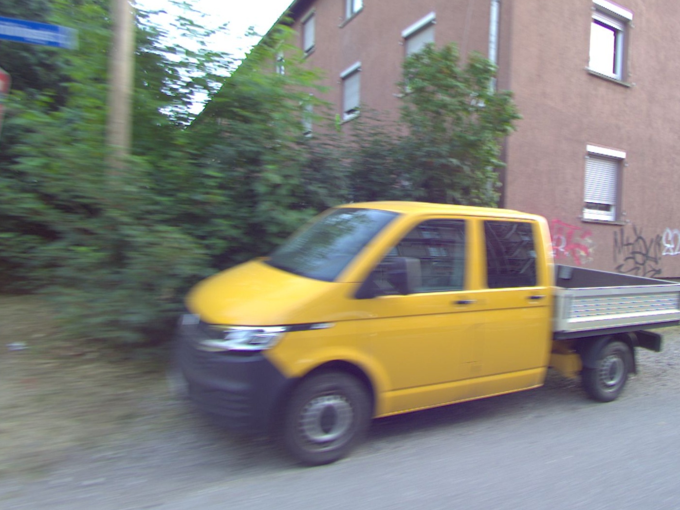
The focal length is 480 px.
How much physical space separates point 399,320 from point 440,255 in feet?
3.37

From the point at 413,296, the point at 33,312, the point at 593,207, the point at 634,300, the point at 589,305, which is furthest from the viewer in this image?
the point at 593,207

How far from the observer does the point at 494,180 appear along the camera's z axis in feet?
25.5

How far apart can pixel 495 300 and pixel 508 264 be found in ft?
1.33

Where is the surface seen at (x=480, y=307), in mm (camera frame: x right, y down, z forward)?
(1212, 432, 4012)

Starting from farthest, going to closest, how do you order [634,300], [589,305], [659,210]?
[659,210], [634,300], [589,305]

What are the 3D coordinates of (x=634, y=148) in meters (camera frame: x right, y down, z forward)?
(6.29, -2.19, 9.62)

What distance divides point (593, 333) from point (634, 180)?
21.3ft

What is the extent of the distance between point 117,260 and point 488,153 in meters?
4.99

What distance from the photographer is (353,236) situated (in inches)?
143

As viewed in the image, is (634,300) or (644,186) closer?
(634,300)

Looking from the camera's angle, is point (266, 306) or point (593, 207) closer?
point (266, 306)

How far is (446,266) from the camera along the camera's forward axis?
4012mm

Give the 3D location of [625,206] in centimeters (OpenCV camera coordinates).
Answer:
(606, -99, 959)

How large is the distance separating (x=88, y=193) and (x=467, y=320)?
3.89 metres

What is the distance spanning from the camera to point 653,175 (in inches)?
395

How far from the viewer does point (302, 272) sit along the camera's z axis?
3.44 m

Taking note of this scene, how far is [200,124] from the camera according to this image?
6.78 metres

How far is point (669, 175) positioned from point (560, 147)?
149 inches

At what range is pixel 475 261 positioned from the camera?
4.05 m

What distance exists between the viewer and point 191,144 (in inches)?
300

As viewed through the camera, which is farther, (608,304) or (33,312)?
(33,312)

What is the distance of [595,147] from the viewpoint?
9.10m
